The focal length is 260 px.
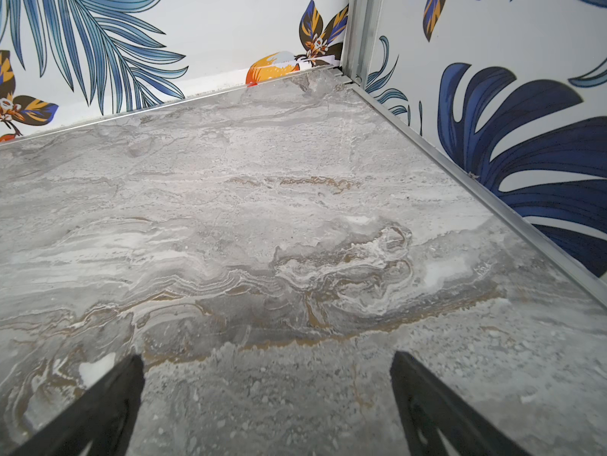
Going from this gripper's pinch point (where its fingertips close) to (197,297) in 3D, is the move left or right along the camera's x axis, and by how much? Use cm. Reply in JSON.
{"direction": "left", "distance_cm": 6.0}

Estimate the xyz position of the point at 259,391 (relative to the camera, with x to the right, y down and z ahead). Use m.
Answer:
(-0.024, 0.081, 0.136)

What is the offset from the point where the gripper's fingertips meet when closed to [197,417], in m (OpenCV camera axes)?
(-0.042, 0.042, 0.032)

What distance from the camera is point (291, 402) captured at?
0.134m

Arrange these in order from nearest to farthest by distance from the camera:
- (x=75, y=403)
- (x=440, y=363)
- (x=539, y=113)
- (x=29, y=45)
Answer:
(x=75, y=403) → (x=440, y=363) → (x=539, y=113) → (x=29, y=45)

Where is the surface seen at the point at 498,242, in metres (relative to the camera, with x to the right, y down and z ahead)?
(0.134, 0.009, 0.199)

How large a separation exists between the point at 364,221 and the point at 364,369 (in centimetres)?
10.0

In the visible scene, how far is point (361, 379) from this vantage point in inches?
5.62

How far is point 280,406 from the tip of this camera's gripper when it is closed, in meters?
0.052

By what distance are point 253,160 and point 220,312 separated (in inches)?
5.85

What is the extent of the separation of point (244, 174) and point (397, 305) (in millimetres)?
164

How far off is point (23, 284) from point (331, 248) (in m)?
0.231

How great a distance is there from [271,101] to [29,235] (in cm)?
28.8

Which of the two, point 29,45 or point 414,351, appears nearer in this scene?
point 414,351

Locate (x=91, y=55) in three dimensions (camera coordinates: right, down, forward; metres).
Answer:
(-0.285, -0.216, 0.304)

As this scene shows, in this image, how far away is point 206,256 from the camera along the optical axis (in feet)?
0.608

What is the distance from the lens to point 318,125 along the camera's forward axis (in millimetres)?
293

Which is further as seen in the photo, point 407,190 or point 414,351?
point 407,190

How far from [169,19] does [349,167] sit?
0.314m

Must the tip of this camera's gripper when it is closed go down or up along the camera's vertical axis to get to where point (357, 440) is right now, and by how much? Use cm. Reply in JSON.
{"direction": "down", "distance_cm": 4.5}

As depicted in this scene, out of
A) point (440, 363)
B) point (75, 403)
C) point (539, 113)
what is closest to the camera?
point (75, 403)

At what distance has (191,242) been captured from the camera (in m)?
0.192

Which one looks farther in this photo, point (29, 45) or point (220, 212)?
point (29, 45)

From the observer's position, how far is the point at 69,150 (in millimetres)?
267

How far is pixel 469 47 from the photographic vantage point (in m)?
0.272

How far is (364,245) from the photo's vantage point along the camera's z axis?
195 millimetres

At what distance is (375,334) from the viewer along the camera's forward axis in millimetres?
157
